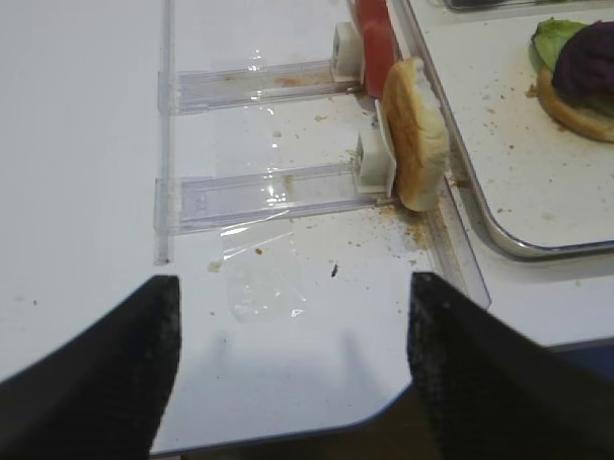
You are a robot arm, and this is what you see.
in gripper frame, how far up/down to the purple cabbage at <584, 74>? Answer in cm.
up 2.4 centimetres
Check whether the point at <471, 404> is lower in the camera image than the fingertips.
yes
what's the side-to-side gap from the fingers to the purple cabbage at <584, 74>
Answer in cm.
right 18.8 centimetres
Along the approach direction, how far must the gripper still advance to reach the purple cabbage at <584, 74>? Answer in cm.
22.1 centimetres
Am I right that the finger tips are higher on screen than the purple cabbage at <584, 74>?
no
